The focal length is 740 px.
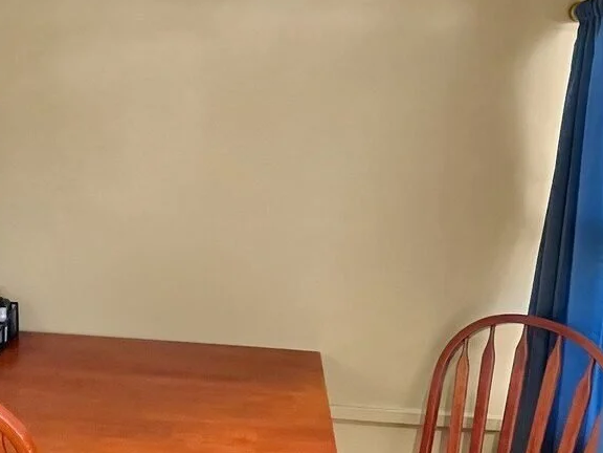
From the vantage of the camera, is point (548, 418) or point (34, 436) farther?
point (548, 418)

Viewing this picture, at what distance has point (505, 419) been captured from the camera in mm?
2091

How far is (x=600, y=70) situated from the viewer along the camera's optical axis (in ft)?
6.35

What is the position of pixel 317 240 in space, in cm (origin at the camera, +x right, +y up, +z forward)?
(4, -4, 220)

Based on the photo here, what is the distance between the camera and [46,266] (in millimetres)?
2187

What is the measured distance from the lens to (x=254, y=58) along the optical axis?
83.6 inches

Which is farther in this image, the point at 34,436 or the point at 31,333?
the point at 31,333

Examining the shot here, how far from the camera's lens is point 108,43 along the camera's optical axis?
210cm

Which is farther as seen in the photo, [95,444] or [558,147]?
[558,147]

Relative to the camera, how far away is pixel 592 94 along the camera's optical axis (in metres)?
1.96

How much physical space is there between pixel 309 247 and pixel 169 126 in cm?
54

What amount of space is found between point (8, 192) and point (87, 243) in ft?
0.91

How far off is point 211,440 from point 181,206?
2.56 ft

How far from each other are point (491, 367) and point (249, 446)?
2.67 ft

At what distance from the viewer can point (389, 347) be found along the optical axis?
2.26 m

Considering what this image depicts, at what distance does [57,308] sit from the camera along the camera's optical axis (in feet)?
7.25

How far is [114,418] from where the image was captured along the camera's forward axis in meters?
1.67

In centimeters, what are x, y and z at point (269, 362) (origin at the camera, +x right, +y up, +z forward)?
(-9, -38, 211)

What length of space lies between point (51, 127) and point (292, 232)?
773 mm

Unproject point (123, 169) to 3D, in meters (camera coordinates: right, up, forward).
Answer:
(-0.53, 0.17, 2.15)

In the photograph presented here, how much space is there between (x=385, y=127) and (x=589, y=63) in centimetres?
56
